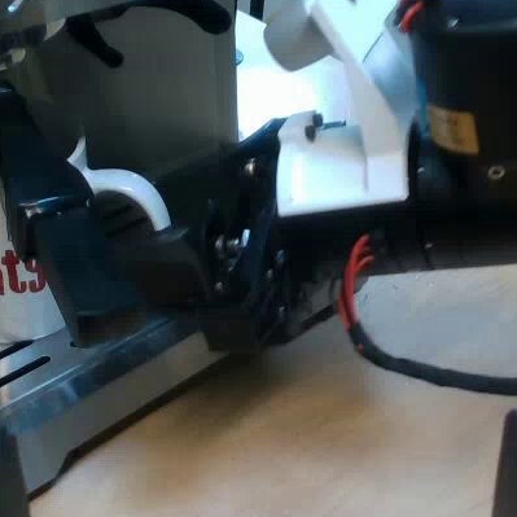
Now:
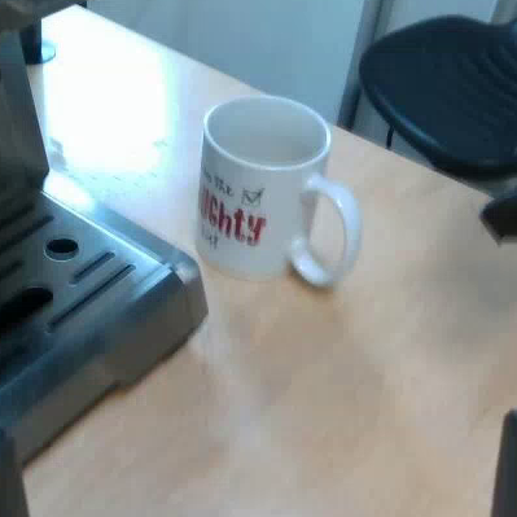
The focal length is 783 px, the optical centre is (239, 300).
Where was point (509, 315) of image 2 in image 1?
out of view
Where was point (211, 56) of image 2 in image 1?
hidden
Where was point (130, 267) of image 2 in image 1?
hidden
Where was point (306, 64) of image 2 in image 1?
hidden
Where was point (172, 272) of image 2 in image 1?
hidden
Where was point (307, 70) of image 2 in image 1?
hidden
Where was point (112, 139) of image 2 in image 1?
hidden
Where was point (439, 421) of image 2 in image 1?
out of view
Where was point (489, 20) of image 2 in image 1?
out of view
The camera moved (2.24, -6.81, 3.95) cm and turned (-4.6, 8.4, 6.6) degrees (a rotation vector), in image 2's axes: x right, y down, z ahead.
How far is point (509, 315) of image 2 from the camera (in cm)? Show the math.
Same point in image 1: out of view, so can't triangulate
Depth by eye: about 52.6 cm
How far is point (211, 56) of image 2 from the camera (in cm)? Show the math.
Same point in image 1: hidden, so can't triangulate
Depth by eye: about 141.8 cm
